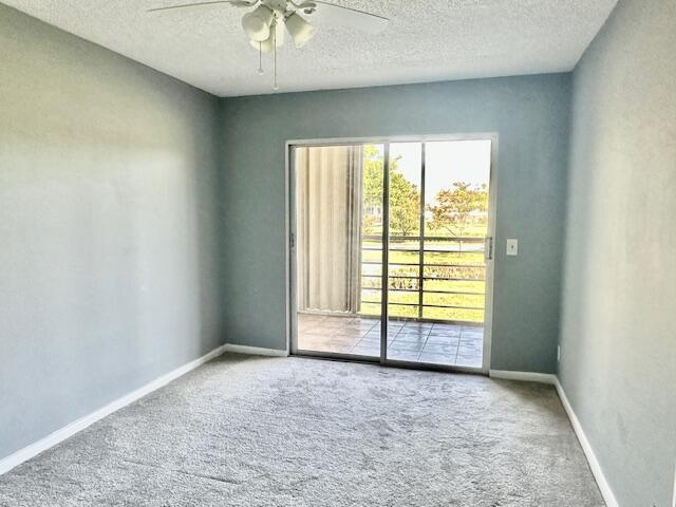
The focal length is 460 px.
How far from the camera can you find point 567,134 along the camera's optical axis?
3.43 meters

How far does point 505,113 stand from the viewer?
358 centimetres

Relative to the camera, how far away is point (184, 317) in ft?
12.8

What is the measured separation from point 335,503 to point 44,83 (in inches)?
107

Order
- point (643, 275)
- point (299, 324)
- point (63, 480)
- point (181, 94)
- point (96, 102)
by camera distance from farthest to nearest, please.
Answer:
point (299, 324) > point (181, 94) > point (96, 102) > point (63, 480) > point (643, 275)

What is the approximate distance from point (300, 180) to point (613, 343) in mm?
2876

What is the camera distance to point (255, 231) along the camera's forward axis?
169 inches

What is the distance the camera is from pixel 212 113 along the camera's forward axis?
4184 millimetres

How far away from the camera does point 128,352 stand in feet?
10.8

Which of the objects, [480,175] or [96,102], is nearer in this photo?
[96,102]

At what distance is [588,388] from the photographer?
2609 millimetres

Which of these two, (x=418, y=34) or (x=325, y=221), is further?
(x=325, y=221)

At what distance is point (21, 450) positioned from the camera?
251 cm

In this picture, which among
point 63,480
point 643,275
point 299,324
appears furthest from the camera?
point 299,324

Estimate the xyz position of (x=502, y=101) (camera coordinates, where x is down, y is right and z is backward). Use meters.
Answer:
(-1.18, 1.28, -3.58)

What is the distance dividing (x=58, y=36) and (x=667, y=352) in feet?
10.9

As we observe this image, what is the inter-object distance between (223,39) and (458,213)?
7.29ft

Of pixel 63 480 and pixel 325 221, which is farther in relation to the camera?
pixel 325 221

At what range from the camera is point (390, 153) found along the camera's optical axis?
3.95 metres

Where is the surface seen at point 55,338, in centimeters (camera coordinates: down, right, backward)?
(50, -166, -270)

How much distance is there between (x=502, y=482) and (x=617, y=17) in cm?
238

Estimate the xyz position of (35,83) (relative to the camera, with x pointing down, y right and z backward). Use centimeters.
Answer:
(-93, -166, -253)

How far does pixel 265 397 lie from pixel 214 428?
537 millimetres
